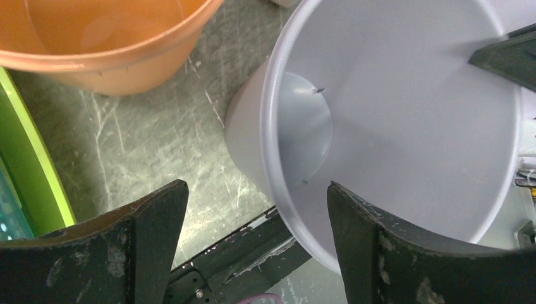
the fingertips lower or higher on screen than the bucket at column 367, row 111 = lower
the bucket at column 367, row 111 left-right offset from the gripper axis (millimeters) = right by 140
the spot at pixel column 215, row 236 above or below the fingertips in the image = below
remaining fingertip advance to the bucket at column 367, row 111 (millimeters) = 198
